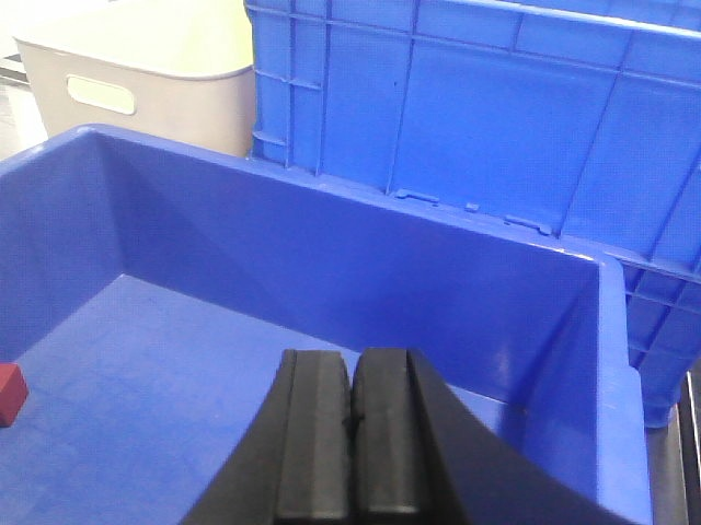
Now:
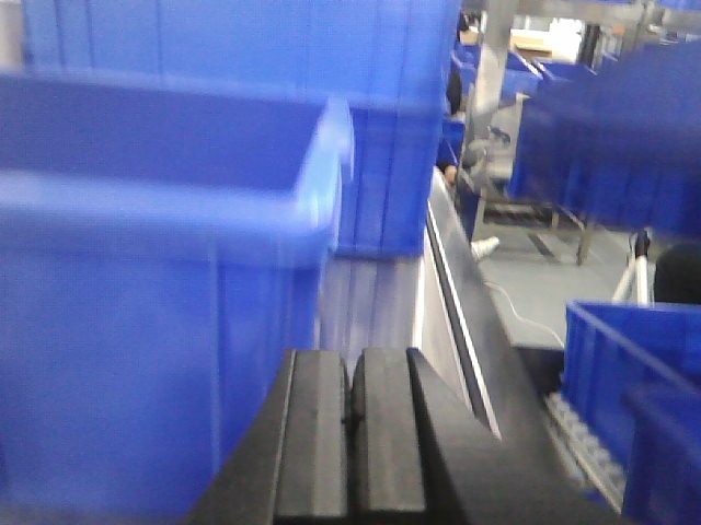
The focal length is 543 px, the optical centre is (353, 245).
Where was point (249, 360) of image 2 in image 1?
out of view
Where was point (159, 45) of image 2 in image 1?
[396, 152]
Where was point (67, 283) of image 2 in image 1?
out of view
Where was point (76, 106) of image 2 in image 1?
[298, 207]
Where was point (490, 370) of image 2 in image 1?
out of view
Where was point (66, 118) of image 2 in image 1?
[287, 215]
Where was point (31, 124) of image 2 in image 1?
[253, 213]
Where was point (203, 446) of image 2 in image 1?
out of view
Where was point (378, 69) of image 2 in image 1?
[673, 228]
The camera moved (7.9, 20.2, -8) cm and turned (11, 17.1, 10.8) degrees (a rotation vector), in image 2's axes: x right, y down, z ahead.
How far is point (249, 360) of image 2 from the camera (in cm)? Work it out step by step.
Match in image 1: out of view, so can't triangulate
Estimated depth ~ 21.5 cm
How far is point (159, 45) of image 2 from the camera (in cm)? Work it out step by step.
Match in image 1: (396, 152)
Lens distortion: small
Without the rotation = (396, 152) rotated by (-11, -17.1, -10.8) degrees = (224, 265)
Disparity in y = 265 - 45 = 220 px
Pixels from centre = 265 - 245 = 20 px
Depth = (focal length * move down - pixels from centre * move ahead) / disparity = (543 * 20.2 - 20 * (-8)) / 220 = (10968.6 - (-160)) / 220 = 11128.6 / 220 = 50.6 cm
